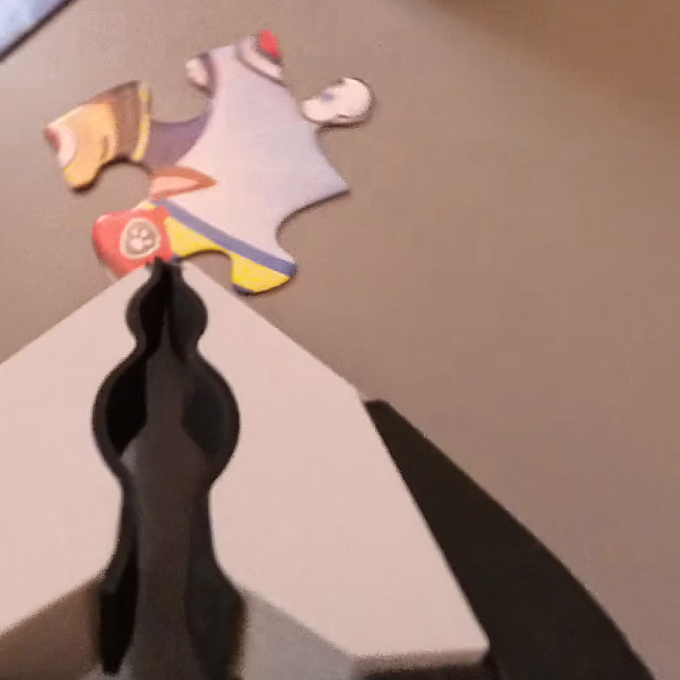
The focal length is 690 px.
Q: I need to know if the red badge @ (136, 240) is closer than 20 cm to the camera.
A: yes
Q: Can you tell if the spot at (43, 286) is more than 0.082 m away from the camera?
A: yes
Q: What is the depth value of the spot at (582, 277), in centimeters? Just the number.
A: 16.9
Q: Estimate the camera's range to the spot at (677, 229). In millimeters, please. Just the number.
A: 175
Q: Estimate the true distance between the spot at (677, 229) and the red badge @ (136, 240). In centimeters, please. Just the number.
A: 12.0
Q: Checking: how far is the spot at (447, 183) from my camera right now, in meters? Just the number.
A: 0.166
